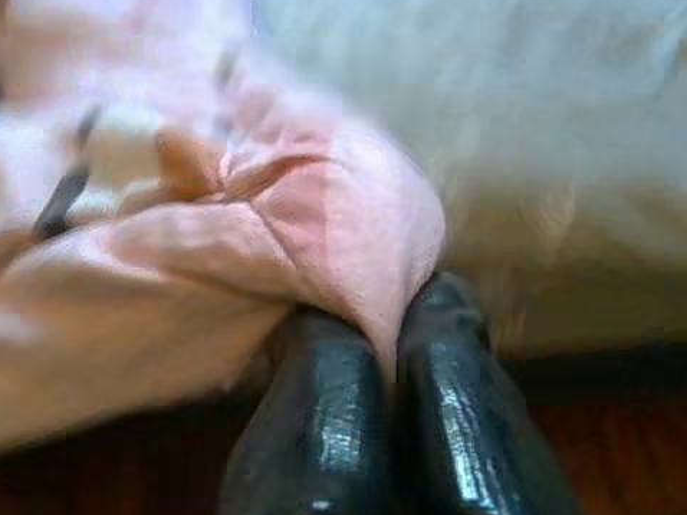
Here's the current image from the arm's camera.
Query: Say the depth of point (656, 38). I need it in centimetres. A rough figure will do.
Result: Depth: 56 centimetres.
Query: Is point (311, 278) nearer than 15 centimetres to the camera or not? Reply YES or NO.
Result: YES
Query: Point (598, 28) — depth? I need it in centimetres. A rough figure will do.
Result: It's 57 centimetres away.
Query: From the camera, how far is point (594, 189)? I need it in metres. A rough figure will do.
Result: It's about 0.48 metres away.
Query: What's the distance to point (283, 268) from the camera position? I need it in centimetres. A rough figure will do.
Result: I'd say 9 centimetres.
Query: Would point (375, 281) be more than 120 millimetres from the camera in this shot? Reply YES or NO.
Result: NO
